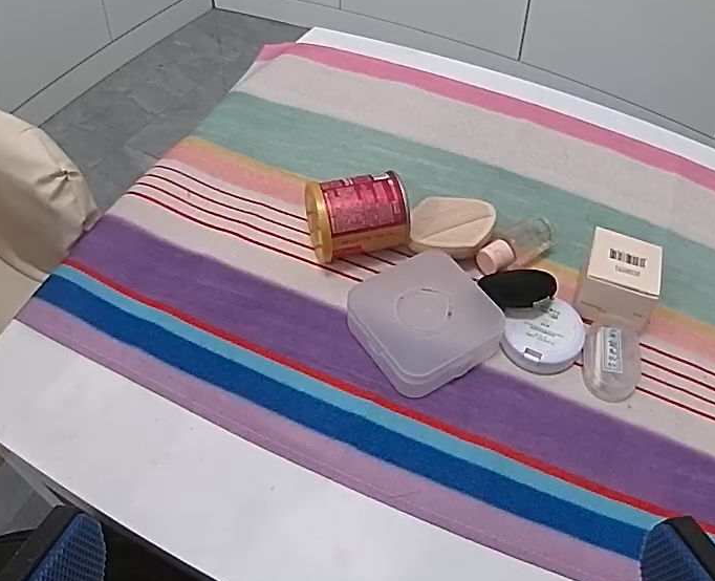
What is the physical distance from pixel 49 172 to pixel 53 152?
21 mm

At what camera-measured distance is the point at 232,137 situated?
0.552 metres

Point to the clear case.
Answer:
(424, 321)

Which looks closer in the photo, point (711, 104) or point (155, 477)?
point (155, 477)

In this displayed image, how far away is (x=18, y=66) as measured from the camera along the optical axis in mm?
1229

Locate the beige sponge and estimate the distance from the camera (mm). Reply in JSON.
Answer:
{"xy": [452, 221], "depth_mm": 458}

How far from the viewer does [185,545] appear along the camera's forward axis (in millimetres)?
330

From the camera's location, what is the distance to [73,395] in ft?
1.278

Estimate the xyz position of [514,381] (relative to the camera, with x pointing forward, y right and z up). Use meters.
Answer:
(0.399, 0.099, -0.057)

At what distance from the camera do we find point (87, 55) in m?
1.396

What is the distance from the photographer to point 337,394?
0.393 m

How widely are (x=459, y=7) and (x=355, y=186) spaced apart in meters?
1.099

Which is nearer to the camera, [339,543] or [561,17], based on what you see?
[339,543]

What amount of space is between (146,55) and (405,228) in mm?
1368

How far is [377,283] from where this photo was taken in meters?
0.415

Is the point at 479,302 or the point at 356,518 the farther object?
the point at 479,302

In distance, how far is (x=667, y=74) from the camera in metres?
1.182

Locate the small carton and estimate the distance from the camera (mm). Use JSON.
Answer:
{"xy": [623, 279], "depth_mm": 397}

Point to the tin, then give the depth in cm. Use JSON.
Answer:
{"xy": [361, 214], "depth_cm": 42.7}

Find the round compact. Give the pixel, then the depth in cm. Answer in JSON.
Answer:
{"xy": [544, 331], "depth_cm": 40.4}

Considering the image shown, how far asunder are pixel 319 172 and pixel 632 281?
0.263 m

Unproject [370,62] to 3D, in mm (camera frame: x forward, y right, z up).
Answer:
(638, 13, 235)
